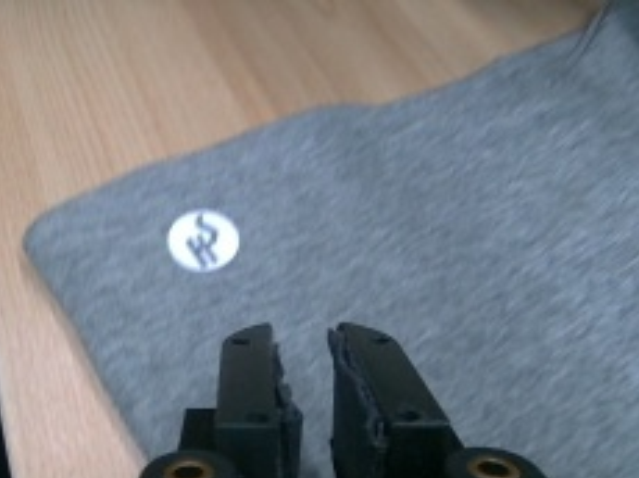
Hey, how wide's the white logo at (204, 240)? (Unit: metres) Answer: 0.024
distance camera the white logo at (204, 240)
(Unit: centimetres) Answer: 20.4
